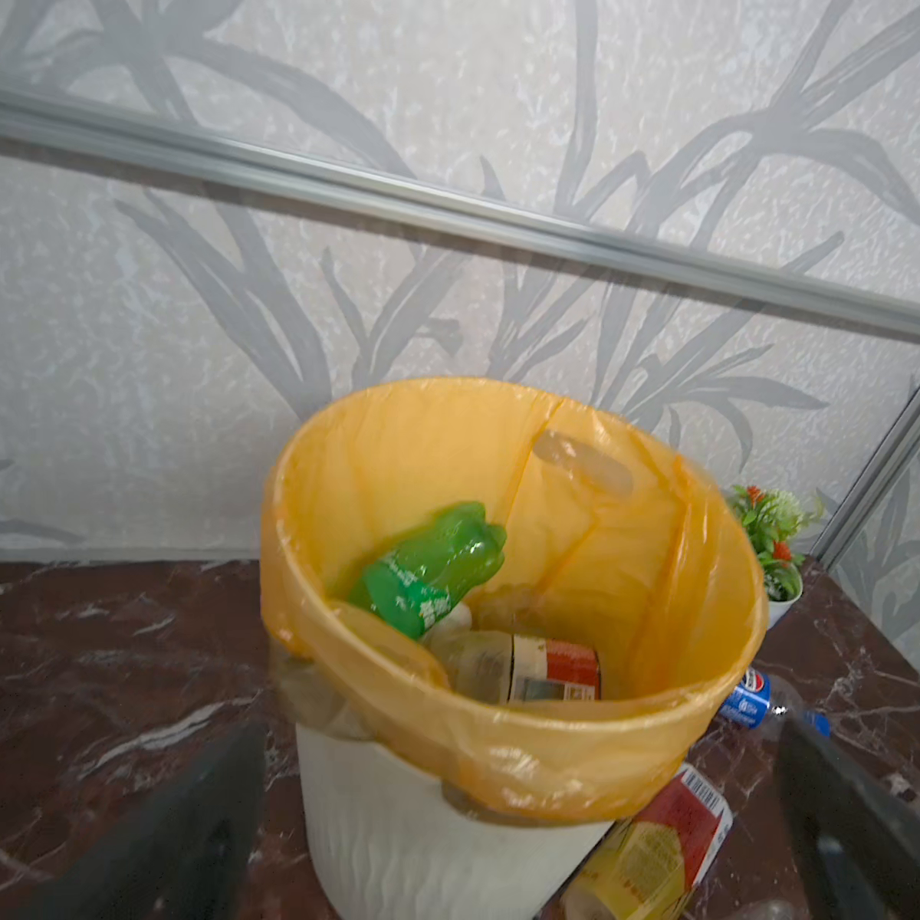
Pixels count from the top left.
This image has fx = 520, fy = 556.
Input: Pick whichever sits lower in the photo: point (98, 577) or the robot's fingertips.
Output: the robot's fingertips
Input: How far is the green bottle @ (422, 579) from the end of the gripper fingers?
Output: 26.9 cm
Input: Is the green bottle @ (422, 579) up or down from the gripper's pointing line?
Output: down
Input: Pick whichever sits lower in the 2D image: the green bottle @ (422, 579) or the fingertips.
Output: the fingertips
